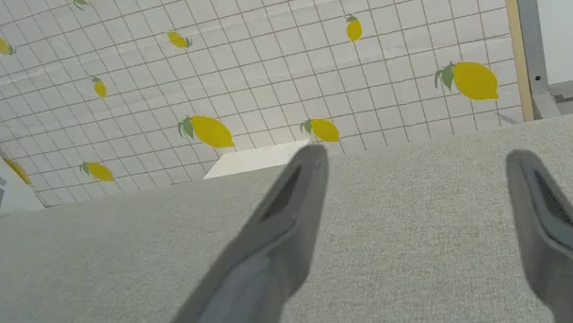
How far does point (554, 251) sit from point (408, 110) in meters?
0.877

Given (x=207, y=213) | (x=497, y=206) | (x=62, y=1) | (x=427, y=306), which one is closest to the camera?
(x=427, y=306)

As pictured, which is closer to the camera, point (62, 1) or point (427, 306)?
point (427, 306)

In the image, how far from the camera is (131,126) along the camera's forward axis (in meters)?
1.176

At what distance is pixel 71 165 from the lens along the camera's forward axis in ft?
4.298

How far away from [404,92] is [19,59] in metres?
0.859

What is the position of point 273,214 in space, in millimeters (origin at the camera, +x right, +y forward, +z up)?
(-2, 92, -10)

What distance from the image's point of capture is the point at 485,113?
0.868m

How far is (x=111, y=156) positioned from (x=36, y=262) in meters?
0.798

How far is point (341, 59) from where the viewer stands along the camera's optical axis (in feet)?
2.993

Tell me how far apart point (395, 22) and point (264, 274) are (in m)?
0.828

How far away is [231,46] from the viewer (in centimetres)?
97.8

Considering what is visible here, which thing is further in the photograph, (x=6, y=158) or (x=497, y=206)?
(x=6, y=158)

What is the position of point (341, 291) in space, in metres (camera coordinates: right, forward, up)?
(0.033, 0.281, -0.076)

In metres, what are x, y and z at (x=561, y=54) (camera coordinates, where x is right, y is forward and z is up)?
(0.609, 0.923, 0.236)

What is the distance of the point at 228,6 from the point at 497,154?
2.330 feet

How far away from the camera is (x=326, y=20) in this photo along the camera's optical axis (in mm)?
878

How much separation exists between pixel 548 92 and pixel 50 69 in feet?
3.668

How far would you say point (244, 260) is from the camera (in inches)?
3.22

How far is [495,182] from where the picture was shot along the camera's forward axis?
12.26 inches

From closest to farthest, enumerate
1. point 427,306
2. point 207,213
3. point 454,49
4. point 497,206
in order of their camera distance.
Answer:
1. point 427,306
2. point 497,206
3. point 207,213
4. point 454,49

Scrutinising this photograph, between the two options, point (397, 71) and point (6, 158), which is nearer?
point (397, 71)

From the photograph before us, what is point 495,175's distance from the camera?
0.321 m
